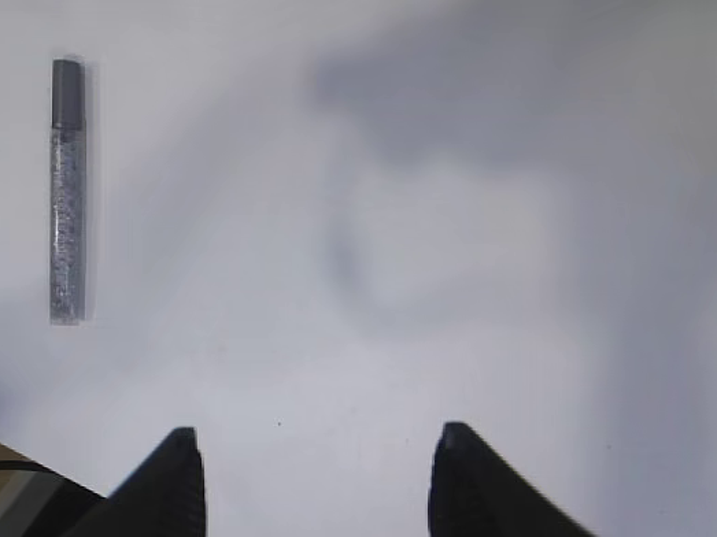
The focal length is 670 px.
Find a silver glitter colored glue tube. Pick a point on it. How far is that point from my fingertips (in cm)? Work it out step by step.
Where the fingertips would meet: pixel (313, 444), depth ≈ 12.1 cm
Silver glitter colored glue tube: pixel (67, 81), depth ≈ 33.2 cm
Ahead = object depth - fingertip depth = 33.2 - 12.1 = 21.1 cm
Right of the fingertips ≈ -12.2 cm
Down from the fingertips ≈ -13.4 cm
Straight-line distance = sqrt(ahead^2 + right^2 + down^2) = sqrt(21.1^2 + (-12.2)^2 + (-13.4)^2) = 27.8 cm
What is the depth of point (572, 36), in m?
0.30
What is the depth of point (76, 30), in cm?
33.7
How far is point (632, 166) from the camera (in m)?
0.30
